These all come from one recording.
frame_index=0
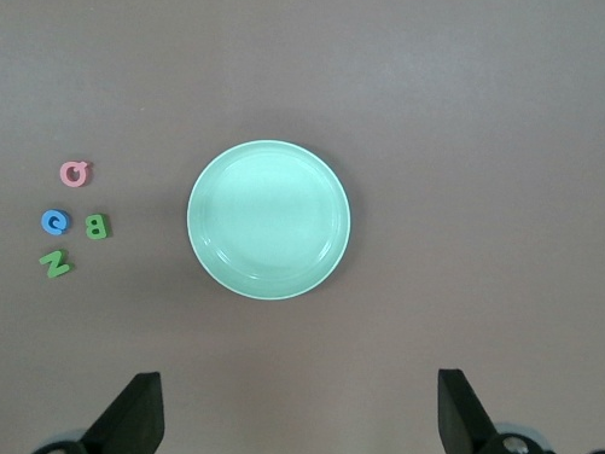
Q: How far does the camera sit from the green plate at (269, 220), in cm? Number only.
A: 59.3
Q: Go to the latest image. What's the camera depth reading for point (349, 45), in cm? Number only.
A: 54.5
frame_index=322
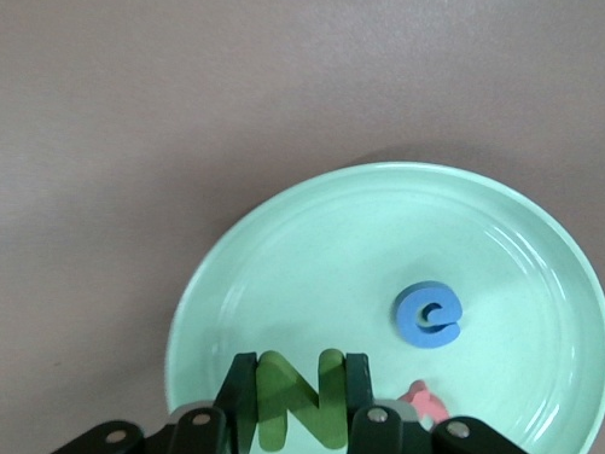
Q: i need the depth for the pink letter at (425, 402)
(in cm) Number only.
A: 22.7
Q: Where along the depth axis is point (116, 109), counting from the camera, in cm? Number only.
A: 20.8
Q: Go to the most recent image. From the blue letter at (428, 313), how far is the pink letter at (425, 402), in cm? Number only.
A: 4.7
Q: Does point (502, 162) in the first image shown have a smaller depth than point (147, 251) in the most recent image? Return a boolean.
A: False
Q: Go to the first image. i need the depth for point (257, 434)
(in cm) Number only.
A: 66.0
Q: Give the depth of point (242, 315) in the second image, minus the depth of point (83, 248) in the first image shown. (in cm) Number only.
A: -39.8
